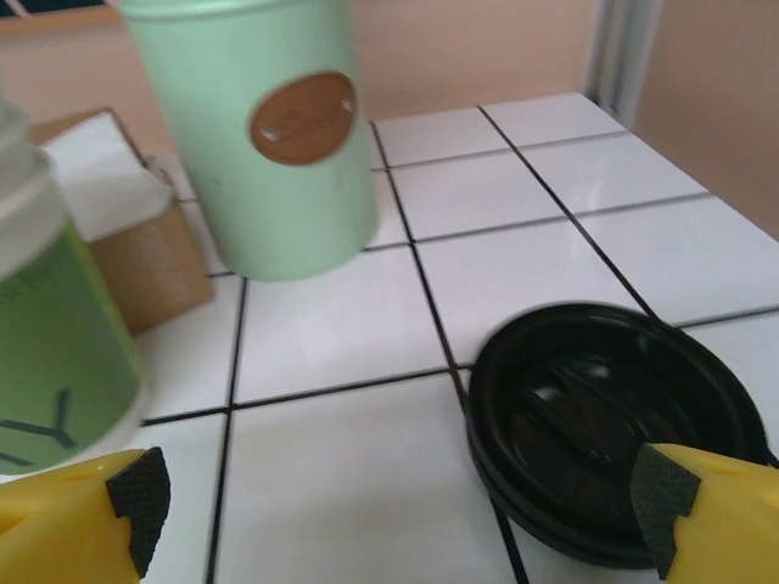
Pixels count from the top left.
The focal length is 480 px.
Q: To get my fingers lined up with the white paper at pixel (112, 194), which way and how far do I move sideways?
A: 15.7 centimeters left
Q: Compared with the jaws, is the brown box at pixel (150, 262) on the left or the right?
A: Left
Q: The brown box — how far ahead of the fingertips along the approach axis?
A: 15.0 centimeters
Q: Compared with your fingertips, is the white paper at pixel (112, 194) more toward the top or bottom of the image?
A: Top
